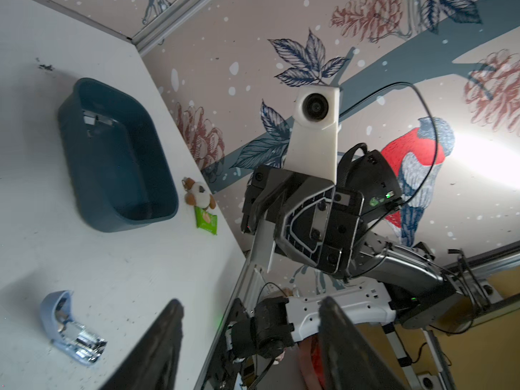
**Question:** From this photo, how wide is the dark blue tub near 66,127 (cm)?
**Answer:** Approximately 16.5 centimeters

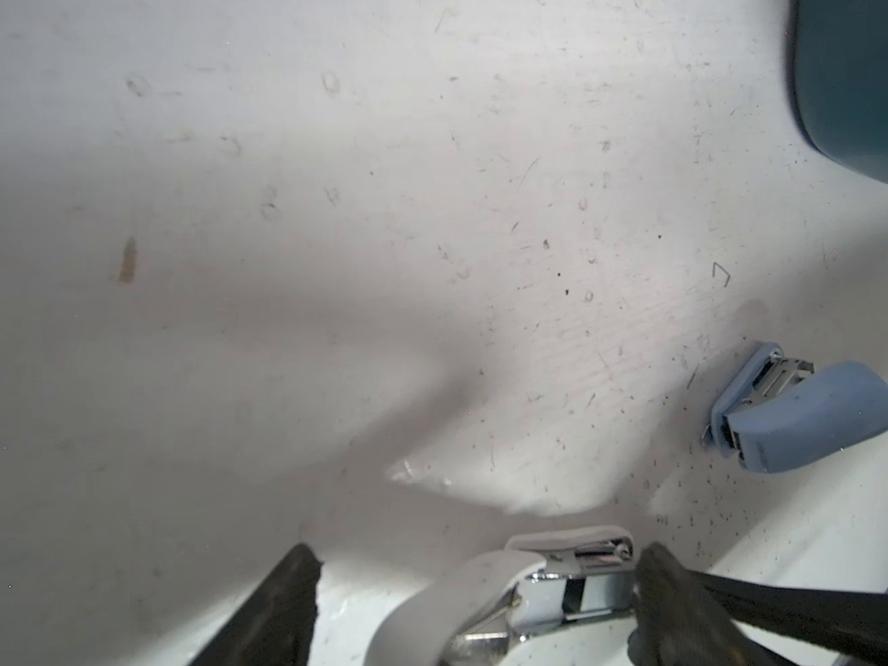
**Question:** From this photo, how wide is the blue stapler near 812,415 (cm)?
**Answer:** Approximately 3.8 centimeters

